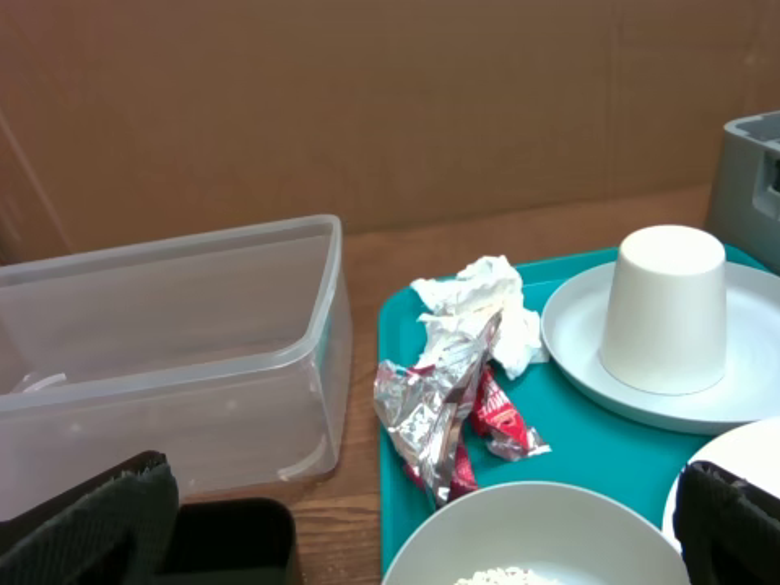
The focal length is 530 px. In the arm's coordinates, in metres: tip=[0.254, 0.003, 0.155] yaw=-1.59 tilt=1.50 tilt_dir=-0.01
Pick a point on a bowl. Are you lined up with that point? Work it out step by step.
Bowl: at (538, 528)
Where the gripper would land if lowered straight down: below the image
Offset right in the image ≈ 0.032 m
Offset up in the image ≈ 0.081 m
Image right, in the arm's axes = (cos(yaw), sin(yaw)) = (cos(-1.59), sin(-1.59)) = (-0.019, -1.000)
Image up, in the arm's axes = (-sin(yaw), cos(yaw)) = (1.000, -0.019)
Move = offset right * image right + offset up * image up = 0.032 * (-0.019, -1.000) + 0.081 * (1.000, -0.019) = (0.080, -0.034) m
New position = tip + move = (0.254, 0.003) + (0.080, -0.034) = (0.334, -0.031) m
Distance to move = sqrt(0.080^2 + (-0.034)^2) = 0.087 m
Lined up (within 0.02 m)? 0.087 >= 0.02, so no
